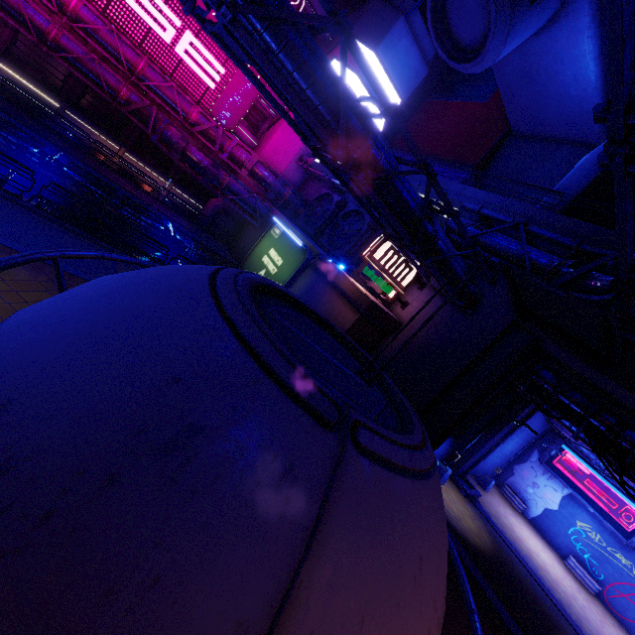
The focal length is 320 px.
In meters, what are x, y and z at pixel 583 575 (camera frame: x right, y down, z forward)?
(19.64, 19.05, 23.41)

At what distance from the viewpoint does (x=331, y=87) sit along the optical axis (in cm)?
830

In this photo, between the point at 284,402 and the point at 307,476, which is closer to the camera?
the point at 307,476

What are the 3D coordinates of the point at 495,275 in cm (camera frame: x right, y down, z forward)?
(880, -208, 1568)

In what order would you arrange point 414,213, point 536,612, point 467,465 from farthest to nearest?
1. point 467,465
2. point 536,612
3. point 414,213

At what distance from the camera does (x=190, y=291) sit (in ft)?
11.6

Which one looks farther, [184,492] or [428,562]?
[428,562]

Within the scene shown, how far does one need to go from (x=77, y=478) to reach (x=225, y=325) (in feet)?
5.23

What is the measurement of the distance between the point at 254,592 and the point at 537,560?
89.9 feet

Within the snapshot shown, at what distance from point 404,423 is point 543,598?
20196 mm

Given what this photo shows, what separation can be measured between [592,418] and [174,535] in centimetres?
1918

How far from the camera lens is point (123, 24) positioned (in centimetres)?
2612

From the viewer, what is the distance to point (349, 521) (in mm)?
2613

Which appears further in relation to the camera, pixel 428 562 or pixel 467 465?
pixel 467 465

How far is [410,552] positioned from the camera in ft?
9.71

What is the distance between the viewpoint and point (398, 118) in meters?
9.44

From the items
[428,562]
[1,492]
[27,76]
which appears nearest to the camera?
[1,492]

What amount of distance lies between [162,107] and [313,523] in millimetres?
39763

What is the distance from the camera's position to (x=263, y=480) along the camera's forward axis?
2.41 meters

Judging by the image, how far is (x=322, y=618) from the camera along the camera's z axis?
228 cm

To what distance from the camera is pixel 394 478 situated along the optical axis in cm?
309

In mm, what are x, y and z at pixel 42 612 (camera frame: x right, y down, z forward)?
(-1610, 1726, 1856)

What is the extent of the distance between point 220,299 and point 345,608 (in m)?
2.94
